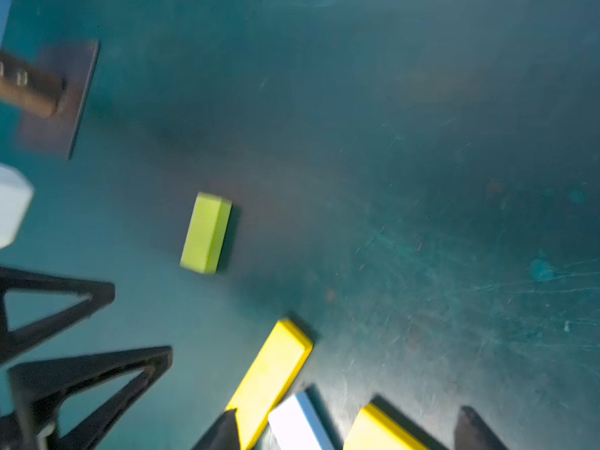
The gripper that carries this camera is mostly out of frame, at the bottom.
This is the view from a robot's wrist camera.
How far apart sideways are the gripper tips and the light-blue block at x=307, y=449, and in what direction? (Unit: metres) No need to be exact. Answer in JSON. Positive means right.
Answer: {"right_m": -0.02}
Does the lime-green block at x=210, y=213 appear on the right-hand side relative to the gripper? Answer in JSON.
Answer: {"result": false}
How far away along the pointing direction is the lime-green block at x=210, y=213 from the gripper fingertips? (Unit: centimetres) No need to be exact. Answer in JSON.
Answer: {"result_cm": 21}
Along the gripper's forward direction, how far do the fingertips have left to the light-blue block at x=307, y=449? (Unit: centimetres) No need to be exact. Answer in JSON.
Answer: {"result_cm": 9}
